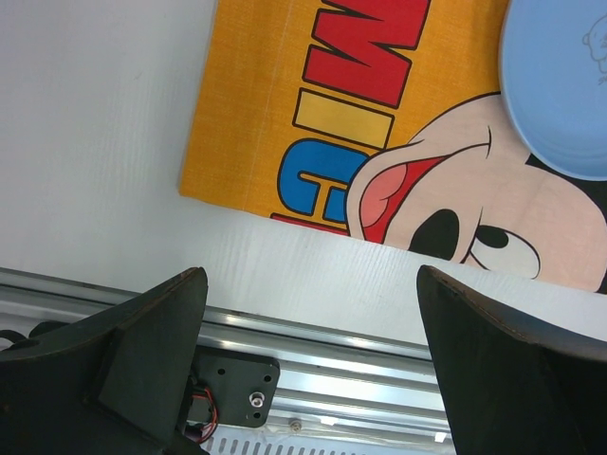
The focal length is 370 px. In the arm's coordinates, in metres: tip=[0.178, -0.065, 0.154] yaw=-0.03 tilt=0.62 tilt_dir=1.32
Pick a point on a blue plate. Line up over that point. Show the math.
Blue plate: at (553, 63)
Where the gripper would land: (283, 204)
Error right in the image ≈ 0.203 m
Error up in the image ≈ 0.102 m
Image right, in the arm's axes = (cos(yaw), sin(yaw)) = (cos(-0.03), sin(-0.03)) = (1.000, -0.030)
Image up, in the arm's axes = (-sin(yaw), cos(yaw)) = (0.030, 1.000)
Move = error right * image right + error up * image up = 0.203 * (1.000, -0.030) + 0.102 * (0.030, 1.000) = (0.206, 0.096) m
Goal = tip + move = (0.178, -0.065) + (0.206, 0.096) = (0.384, 0.031) m
Distance to move = sqrt(0.206^2 + 0.096^2) = 0.227 m
Already lined up (within 0.02 m)? 0.227 >= 0.02, so no
